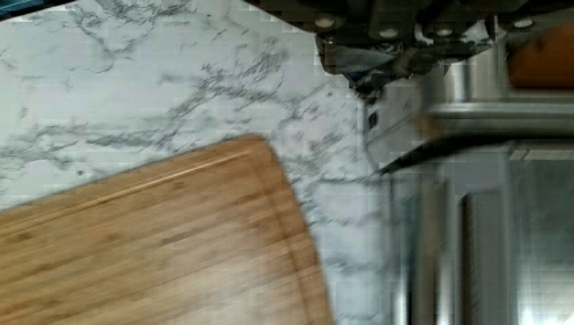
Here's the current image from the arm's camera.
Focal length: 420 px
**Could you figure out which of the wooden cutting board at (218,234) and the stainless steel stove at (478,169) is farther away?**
wooden cutting board

